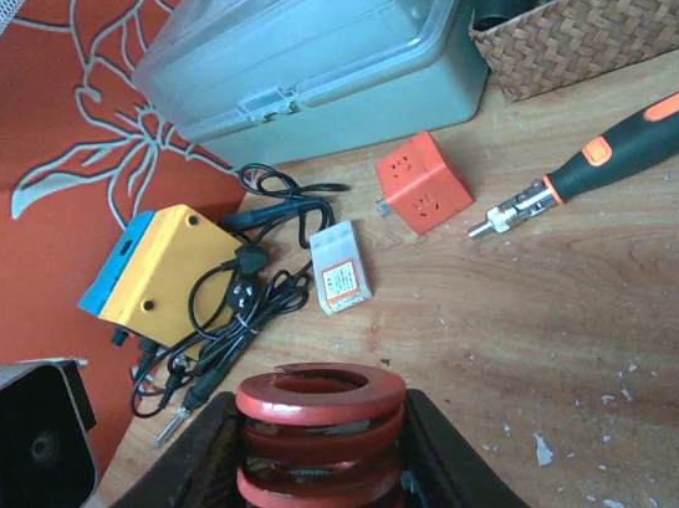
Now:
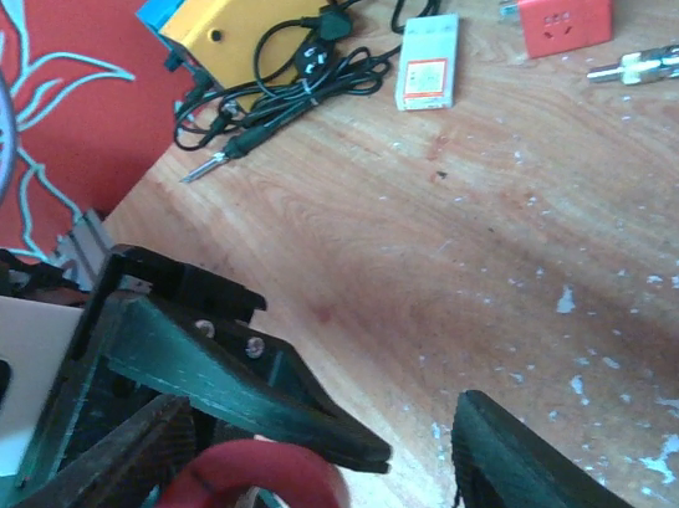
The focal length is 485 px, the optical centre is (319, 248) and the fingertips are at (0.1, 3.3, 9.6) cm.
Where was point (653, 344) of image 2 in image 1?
[640, 468]
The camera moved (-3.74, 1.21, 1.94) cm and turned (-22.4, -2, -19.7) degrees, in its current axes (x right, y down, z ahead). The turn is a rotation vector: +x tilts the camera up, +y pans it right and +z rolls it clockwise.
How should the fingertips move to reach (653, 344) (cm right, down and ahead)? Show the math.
In image 1: (640, 468)
Lens distortion: small
Without the rotation = (640, 468) rotated by (22.4, 2, 19.7) degrees = (569, 355)
Disparity in x = 569 - 653 = -84 px
Pixels from centre = 569 - 319 = 250 px
Depth = (focal length × move right - pixels from centre × move ahead) / disparity = (485 × (-3.74) - 250 × 1.94) / (-84) = (-1813.9 - 485) / (-84) = -2298.9 / (-84) = 27.4 cm
Right of the camera ≈ 19.2 cm
Down from the camera ≈ 5.5 cm
Offset = (right, down, depth) - fingertips = (19.2, 5.5, 27.4) - (0.1, 3.3, 9.6) = (19.1, 2.2, 17.8) cm
Is that point where the fingertips would close? no
